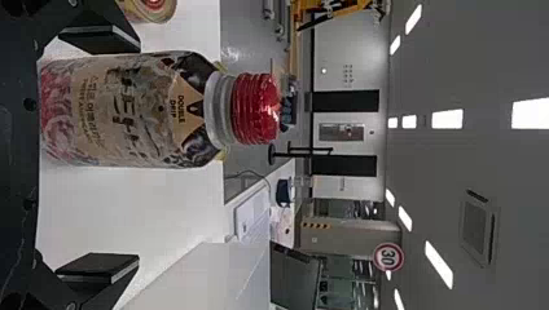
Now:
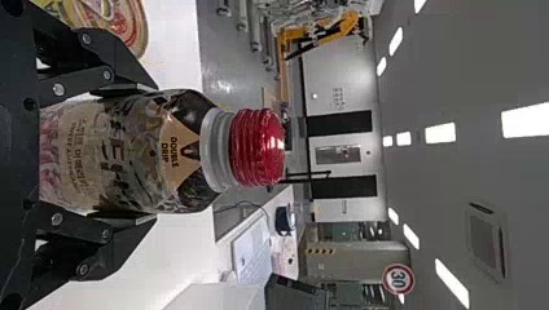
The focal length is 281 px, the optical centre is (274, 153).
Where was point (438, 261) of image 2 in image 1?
[428, 243]
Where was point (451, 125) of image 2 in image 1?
[459, 112]
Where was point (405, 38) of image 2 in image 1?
[423, 17]
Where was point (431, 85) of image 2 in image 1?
[444, 69]
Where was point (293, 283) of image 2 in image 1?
[289, 251]
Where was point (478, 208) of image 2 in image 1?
[473, 195]
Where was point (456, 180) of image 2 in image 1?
[456, 167]
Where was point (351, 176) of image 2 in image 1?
[352, 155]
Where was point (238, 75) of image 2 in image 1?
[248, 43]
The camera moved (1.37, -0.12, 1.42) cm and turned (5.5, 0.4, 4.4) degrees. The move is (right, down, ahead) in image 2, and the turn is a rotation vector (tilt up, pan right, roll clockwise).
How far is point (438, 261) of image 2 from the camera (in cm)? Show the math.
Match in image 1: (428, 243)
Lens distortion: small
With the camera's turn undone = (428, 243) rotated by (-5.5, -0.4, -4.4) degrees = (438, 261)
Parallax in x = 438 − 438 = 0 px, too small to triangulate
Depth ≈ 498.2 cm
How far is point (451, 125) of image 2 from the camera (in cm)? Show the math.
Match in image 1: (459, 112)
Lens distortion: small
With the camera's turn undone = (459, 112) rotated by (-5.5, -0.4, -4.4) degrees = (451, 126)
Parallax in y = 126 − 125 = 1 px, too small to triangulate
Depth ≈ 411.0 cm
